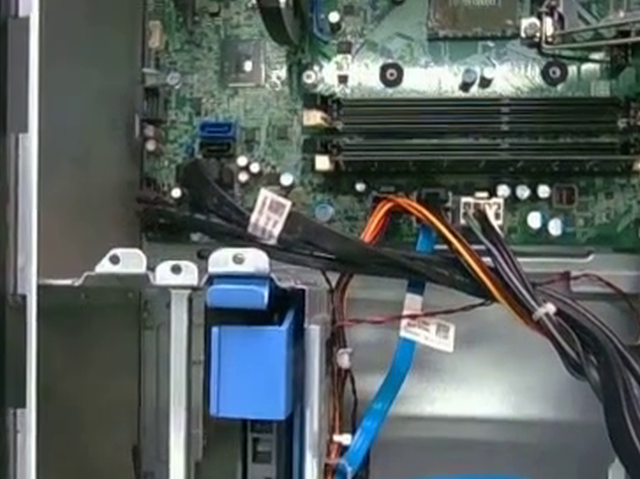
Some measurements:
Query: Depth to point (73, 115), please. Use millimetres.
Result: About 251 millimetres from the camera.
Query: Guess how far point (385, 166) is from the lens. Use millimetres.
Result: Depth: 317 millimetres.
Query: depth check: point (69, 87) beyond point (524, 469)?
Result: No.
